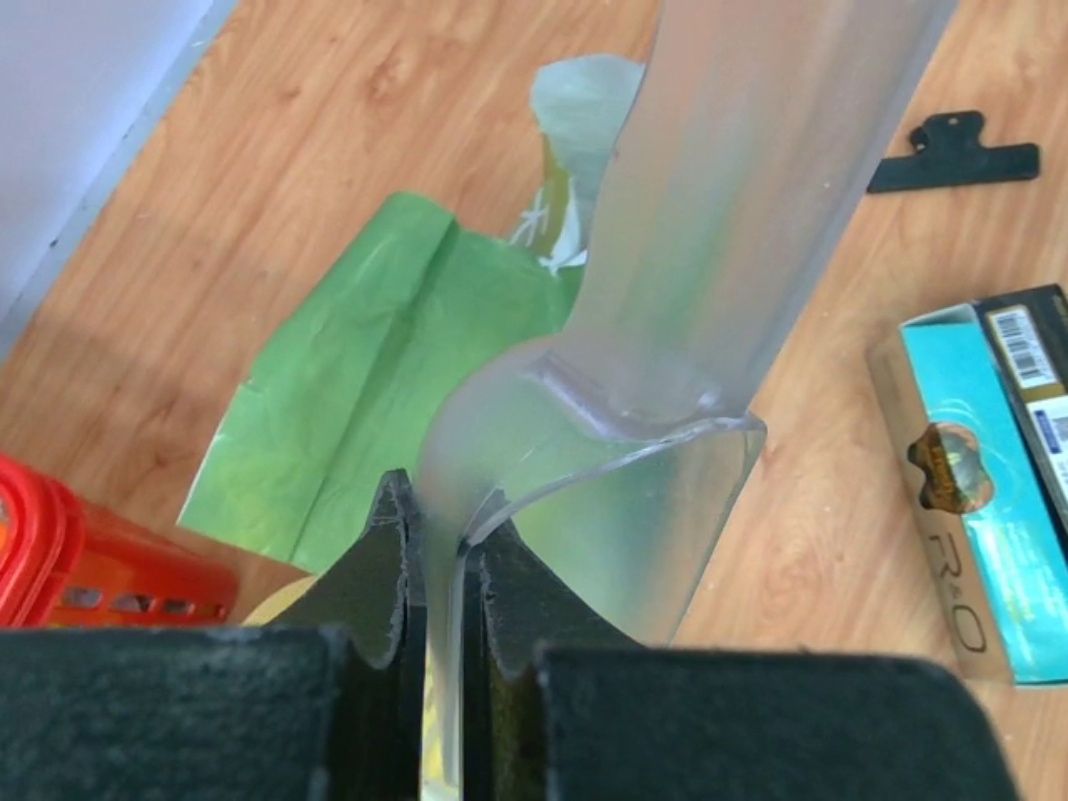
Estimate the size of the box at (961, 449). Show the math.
Physical span ≈ 18.8 cm
Endpoints: (918, 317), (1037, 682)
Span in pixels = √((1037 − 918)² + (682 − 317)²) = 384 px
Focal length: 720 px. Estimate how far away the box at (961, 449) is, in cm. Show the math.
Distance = focal length × physical span ÷ span in pixels = 720 × 18.8 ÷ 384 = 35.2 cm
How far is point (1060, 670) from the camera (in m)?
0.338
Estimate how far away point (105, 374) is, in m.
0.507
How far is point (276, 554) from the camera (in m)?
0.220
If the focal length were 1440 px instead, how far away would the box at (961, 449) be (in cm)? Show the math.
Distance = focal length × physical span ÷ span in pixels = 1440 × 18.8 ÷ 384 = 70.5 cm
